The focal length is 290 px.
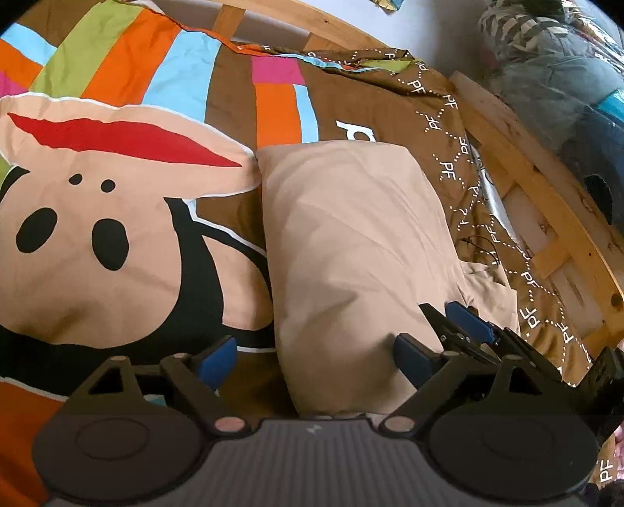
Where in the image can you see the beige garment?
[351,242]

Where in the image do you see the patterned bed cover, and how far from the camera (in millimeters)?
(117, 218), 185 millimeters

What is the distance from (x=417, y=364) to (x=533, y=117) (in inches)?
23.10

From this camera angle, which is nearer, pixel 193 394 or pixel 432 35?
pixel 193 394

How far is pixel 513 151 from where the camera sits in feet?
1.505

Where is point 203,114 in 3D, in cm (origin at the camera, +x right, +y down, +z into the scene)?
(-13.5, -19.2, 29.6)

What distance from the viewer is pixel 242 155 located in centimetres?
30.1

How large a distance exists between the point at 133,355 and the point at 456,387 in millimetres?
165

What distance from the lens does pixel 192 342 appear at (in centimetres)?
16.8

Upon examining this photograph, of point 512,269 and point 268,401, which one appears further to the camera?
point 512,269

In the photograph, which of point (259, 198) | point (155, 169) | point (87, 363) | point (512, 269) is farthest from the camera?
point (512, 269)

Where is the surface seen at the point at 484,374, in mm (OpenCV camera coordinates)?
(55, 33, 78)

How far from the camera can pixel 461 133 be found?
1.480 ft

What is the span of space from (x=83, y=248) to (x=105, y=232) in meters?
0.023

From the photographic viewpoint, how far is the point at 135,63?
26.7 centimetres

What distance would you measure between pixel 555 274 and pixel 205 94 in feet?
2.123

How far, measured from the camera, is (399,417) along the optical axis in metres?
0.062

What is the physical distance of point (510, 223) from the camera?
0.454 metres

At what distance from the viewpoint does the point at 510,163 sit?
46.8cm
